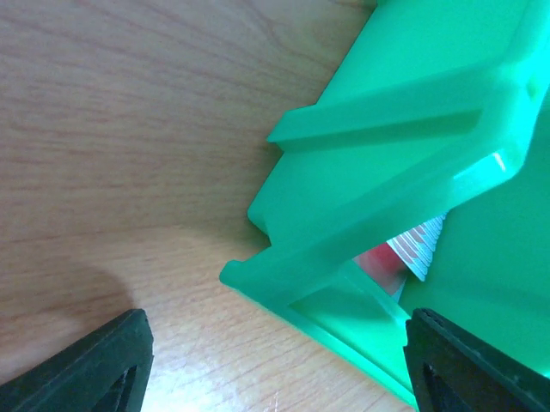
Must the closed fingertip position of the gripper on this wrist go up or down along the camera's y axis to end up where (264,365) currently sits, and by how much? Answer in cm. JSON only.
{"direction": "down", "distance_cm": 2.3}

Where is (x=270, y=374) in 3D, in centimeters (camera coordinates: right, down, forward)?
(-0.1, 6.2, 12.4)

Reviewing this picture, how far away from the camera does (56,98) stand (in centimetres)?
7.7

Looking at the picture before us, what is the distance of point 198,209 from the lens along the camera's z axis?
10.2 centimetres

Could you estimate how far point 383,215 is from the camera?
66 millimetres

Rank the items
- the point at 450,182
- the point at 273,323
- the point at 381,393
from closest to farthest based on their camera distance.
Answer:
the point at 450,182
the point at 273,323
the point at 381,393

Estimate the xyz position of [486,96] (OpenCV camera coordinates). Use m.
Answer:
(0.041, -0.021, 0.064)

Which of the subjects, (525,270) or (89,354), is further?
(525,270)

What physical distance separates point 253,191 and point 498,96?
72mm

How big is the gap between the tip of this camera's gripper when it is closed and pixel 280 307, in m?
0.013

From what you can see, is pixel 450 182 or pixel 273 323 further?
pixel 273 323

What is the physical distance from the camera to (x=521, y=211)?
0.507 ft

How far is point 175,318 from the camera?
0.326 feet

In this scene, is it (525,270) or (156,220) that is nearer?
(156,220)

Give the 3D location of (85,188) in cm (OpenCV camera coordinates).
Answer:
(-4.6, -0.5, 8.2)

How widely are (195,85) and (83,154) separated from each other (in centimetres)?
3.7

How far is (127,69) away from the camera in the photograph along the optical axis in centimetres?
8.7

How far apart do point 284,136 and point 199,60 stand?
3.4cm

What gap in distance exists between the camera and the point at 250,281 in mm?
82

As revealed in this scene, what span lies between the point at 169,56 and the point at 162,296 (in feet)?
0.223

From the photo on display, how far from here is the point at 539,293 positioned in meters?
0.134

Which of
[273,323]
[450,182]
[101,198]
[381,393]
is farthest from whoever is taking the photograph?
[381,393]

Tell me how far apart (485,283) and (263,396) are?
108 mm

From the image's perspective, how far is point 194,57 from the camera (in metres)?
0.098

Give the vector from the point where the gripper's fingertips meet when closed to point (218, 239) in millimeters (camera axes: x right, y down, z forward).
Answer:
(-18, -24, 12)

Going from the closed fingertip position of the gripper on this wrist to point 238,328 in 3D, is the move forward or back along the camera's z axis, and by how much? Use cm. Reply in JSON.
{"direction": "forward", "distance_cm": 1.9}
